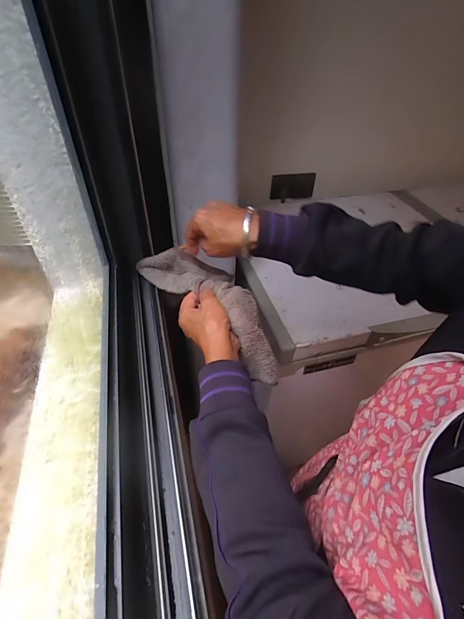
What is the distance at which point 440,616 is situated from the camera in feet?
0.515

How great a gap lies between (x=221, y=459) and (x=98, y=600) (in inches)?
5.13

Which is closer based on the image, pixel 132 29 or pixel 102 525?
pixel 102 525

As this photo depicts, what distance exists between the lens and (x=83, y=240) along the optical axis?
1.839 feet

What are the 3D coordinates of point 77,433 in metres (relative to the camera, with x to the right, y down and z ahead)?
(-0.194, 0.155, 0.410)

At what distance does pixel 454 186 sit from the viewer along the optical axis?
4.396ft

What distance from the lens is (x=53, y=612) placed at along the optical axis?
0.293 m

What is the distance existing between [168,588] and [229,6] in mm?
683

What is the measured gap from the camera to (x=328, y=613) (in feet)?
0.654

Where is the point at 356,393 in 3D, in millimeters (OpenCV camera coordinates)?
(425, 285, 1120)

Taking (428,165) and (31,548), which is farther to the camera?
(428,165)

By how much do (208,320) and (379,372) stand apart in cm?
89.5

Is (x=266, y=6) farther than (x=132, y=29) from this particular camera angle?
Yes

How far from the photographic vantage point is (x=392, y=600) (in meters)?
0.191

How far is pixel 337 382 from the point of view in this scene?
1.095 meters

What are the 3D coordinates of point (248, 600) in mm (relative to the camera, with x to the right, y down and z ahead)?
(12, 203, 229)

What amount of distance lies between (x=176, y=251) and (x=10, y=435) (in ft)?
5.688

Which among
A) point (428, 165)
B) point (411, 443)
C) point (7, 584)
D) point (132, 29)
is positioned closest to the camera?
point (411, 443)

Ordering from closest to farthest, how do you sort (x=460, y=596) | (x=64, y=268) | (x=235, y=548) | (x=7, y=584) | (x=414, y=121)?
(x=460, y=596) < (x=235, y=548) < (x=7, y=584) < (x=64, y=268) < (x=414, y=121)

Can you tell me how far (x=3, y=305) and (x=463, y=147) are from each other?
2.664 metres

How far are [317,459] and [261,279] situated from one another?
0.428m

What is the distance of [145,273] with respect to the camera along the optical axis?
0.577m

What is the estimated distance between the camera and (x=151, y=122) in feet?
1.934
